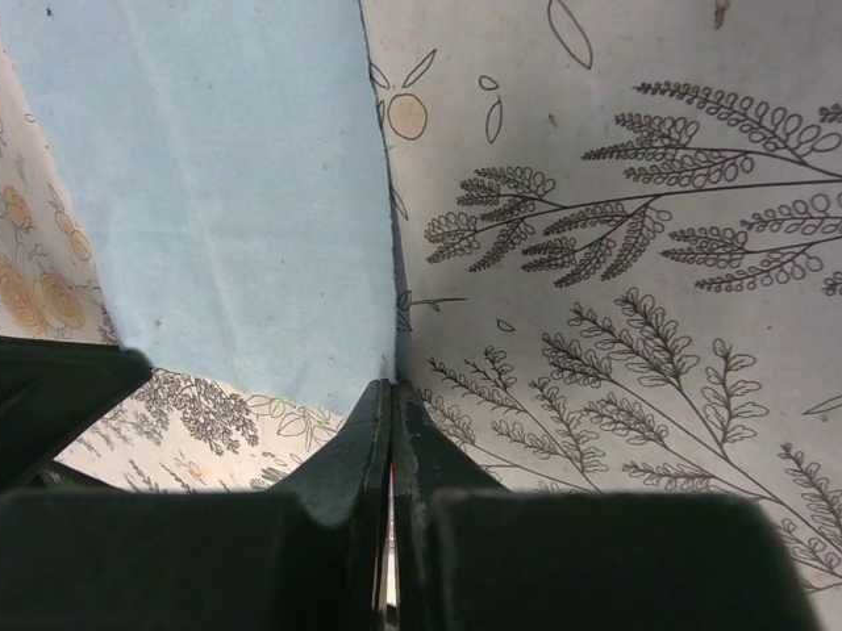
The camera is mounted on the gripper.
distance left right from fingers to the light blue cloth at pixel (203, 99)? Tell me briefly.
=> Close to 4.7 cm to the left.
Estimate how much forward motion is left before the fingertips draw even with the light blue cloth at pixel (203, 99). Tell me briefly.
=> 5.2 cm or so.
